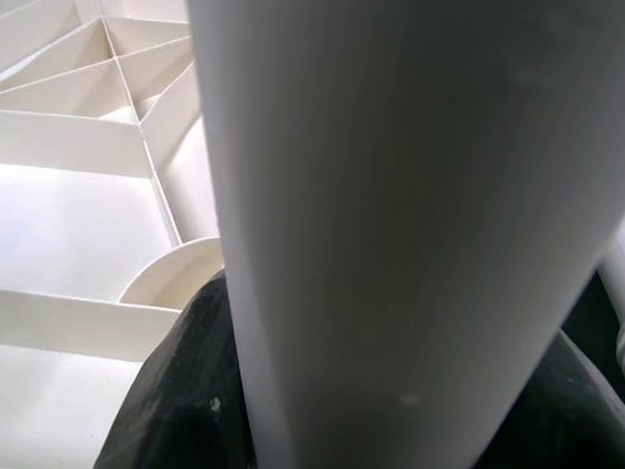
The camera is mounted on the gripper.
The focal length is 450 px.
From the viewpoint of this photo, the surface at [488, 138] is 5cm away.
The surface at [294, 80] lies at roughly 5cm from the camera.
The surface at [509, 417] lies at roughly 6cm from the camera.
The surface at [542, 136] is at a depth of 5cm.
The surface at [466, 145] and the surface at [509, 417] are 4cm apart.
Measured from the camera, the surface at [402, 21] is 4cm away.
